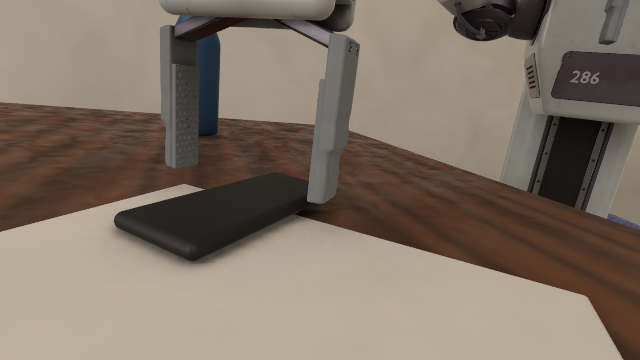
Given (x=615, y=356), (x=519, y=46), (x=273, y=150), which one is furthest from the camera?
(x=519, y=46)

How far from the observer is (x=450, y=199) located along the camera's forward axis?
1.086 ft

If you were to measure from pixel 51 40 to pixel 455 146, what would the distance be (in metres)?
1.89

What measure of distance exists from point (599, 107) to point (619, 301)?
467mm

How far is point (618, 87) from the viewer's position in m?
0.50

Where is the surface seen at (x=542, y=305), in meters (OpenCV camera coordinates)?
(0.099, 0.056, 0.151)

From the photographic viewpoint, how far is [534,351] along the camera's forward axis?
0.12 metres

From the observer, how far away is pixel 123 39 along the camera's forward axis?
1237 mm

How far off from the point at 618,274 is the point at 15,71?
5.243 ft

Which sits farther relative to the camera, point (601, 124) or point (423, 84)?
point (423, 84)

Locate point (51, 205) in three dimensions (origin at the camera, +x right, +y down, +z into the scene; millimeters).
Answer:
(-169, 16, 214)

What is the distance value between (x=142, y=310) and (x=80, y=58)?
1.43 m

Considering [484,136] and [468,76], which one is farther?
[484,136]

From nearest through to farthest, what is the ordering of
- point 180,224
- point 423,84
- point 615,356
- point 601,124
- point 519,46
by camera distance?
point 615,356
point 180,224
point 601,124
point 423,84
point 519,46

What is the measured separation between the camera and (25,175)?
26.2cm

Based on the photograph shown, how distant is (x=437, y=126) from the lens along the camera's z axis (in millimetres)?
1860

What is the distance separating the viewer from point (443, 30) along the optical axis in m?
1.71

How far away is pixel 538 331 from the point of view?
133 mm

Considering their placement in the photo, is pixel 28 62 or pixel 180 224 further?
pixel 28 62

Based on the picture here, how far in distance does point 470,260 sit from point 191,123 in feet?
0.68

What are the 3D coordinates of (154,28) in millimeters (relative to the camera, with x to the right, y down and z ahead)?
(-615, -563, 1262)

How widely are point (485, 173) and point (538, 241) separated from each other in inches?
80.18

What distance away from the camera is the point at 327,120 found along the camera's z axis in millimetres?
184
